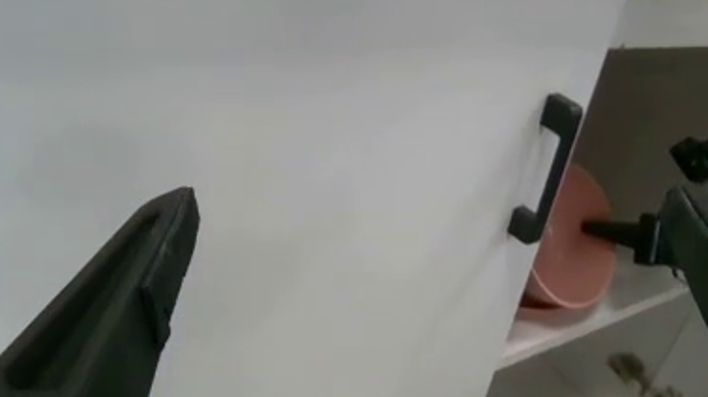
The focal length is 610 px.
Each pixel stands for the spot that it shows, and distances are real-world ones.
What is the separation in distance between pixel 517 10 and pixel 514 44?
0.73 inches

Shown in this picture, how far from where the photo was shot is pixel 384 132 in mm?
314

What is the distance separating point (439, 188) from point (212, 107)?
15.1cm

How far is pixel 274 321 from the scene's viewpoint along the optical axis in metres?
0.334

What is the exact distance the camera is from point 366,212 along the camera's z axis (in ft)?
1.099

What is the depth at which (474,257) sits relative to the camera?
41.3 centimetres

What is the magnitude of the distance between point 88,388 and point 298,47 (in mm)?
203

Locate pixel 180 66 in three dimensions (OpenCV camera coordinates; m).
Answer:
(-0.066, -0.050, 0.243)

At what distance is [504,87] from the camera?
348 mm

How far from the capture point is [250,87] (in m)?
0.262

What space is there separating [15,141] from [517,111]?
0.260 meters

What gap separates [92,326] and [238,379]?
0.844 ft

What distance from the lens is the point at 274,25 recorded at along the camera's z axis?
0.255m

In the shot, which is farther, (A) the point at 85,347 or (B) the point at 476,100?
(B) the point at 476,100

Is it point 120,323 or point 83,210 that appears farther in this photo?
point 83,210

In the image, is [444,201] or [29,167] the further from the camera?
[444,201]

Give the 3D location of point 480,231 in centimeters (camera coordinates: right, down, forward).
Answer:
(8.4, 2.2, 40.1)

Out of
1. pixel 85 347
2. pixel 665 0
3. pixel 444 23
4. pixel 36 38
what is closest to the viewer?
pixel 85 347

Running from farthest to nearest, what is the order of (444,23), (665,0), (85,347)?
(665,0)
(444,23)
(85,347)

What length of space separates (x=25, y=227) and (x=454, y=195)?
0.226m

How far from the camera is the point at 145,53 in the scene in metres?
0.233

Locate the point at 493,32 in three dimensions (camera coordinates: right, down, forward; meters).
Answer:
(0.073, -0.086, 0.322)

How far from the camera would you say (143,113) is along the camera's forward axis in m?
0.244
